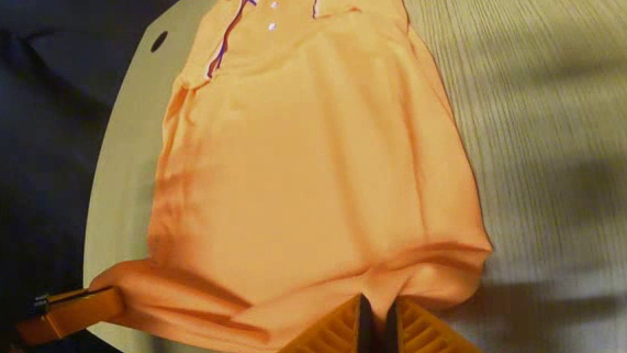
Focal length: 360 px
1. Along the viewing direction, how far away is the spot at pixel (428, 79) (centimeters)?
It's roughly 22.5 cm from the lens.
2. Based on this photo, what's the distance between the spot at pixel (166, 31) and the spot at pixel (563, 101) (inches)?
Approximately 26.7 in.
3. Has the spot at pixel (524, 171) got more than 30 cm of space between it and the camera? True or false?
False.
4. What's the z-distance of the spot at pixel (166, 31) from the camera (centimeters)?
59.9 cm from the camera.
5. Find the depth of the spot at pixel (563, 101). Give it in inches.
6.6 in from the camera.
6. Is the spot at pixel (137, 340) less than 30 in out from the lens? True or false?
True.
